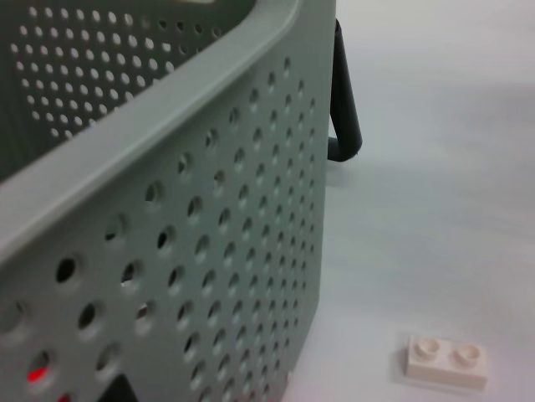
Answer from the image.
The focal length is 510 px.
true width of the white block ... 2 centimeters.
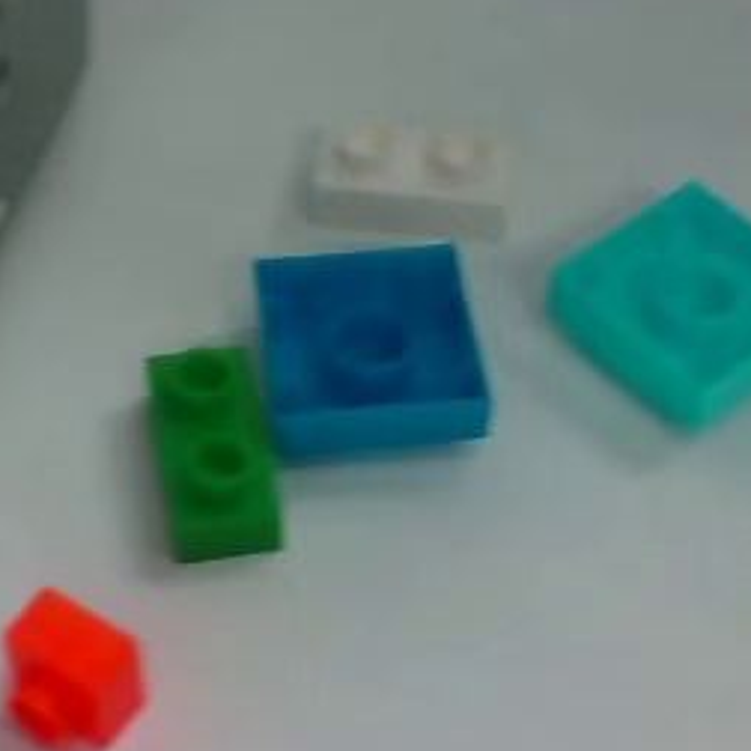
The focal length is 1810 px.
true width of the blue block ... 3 centimeters.
